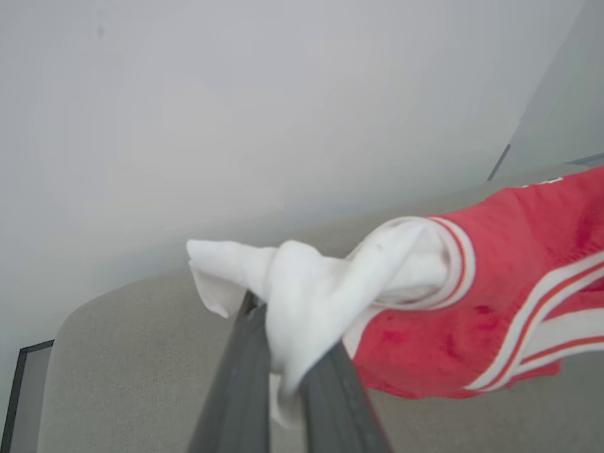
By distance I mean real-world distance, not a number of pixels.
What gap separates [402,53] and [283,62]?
18.9cm

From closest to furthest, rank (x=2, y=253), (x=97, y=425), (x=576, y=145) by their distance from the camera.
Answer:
(x=97, y=425)
(x=2, y=253)
(x=576, y=145)

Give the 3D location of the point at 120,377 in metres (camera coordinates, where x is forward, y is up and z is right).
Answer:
(0.400, -0.204, -0.244)

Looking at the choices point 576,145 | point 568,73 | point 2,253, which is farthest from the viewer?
point 576,145

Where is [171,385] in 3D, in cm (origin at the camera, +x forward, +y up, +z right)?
(39.3, -20.8, -17.0)

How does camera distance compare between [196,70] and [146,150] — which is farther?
[146,150]

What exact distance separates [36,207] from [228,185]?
32.5 centimetres

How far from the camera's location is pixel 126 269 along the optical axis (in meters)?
0.60

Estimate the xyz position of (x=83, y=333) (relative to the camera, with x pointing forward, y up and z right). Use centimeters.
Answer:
(44.0, -16.1, -32.7)

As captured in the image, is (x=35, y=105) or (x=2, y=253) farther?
(x=2, y=253)

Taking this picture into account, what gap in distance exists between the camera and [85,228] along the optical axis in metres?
0.53

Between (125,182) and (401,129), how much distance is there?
506 millimetres

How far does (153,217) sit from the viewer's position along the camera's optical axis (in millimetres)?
576

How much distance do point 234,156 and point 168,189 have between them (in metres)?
0.13

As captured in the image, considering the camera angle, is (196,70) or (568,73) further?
(568,73)

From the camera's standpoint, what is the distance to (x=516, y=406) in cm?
38.4

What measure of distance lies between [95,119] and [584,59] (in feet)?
2.90

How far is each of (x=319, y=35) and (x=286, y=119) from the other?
0.430ft

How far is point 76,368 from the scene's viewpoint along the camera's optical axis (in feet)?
1.34

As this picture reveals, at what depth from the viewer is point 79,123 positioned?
0.40 meters

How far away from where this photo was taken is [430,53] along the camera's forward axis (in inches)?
18.86

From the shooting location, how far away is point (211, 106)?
44.4 cm

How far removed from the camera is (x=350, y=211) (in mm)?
734
